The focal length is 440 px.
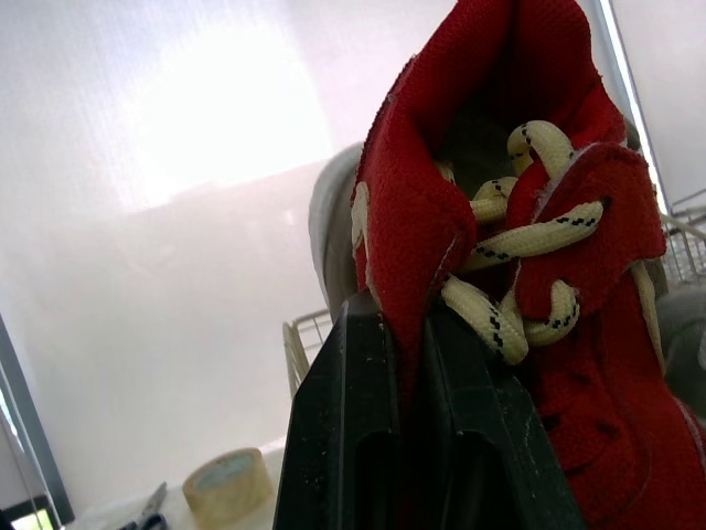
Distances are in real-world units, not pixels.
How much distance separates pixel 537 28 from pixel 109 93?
84.6cm

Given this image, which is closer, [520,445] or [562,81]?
[520,445]

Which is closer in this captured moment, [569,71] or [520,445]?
[520,445]

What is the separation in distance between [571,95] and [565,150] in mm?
19

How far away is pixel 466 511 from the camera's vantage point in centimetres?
6.2

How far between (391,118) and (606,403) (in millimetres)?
69

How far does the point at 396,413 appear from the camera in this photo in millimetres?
60

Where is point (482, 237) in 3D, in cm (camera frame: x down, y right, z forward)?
(-0.6, 2.6, 8.9)

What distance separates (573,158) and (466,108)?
0.087 feet

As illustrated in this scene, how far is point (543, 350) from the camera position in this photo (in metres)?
0.082

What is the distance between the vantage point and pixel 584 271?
8.0 cm

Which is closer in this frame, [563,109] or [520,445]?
[520,445]

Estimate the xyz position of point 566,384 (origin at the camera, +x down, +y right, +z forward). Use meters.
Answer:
(0.023, 0.039, 0.081)

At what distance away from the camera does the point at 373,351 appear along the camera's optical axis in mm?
68

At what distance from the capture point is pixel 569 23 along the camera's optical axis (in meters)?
0.084

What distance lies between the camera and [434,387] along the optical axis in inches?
2.59

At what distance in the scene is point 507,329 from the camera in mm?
73

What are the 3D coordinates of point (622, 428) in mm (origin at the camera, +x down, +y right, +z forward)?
(31, 50, 81)

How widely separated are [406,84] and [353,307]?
0.047m

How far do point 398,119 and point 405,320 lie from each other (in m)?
0.040

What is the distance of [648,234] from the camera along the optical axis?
8.3cm
